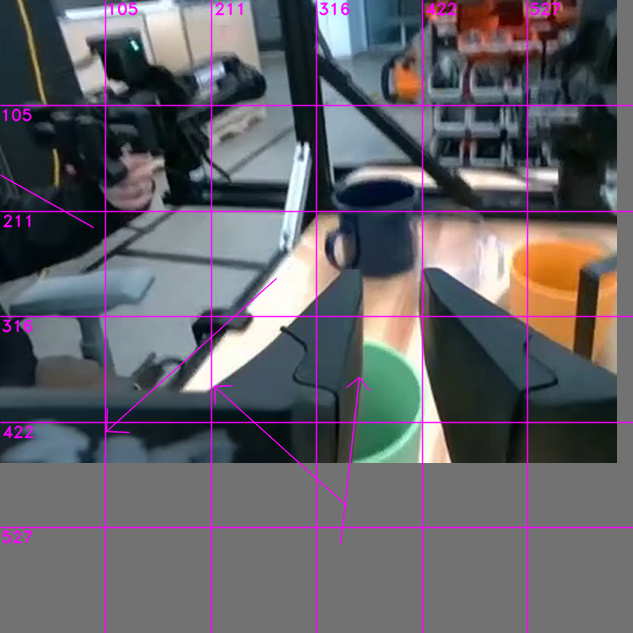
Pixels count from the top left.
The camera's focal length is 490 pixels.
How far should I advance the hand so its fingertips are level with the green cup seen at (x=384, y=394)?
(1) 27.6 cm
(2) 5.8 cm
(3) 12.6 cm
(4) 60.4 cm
(3) 12.6 cm
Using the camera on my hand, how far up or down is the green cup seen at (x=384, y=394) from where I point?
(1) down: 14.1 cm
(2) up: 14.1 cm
(1) down: 14.1 cm
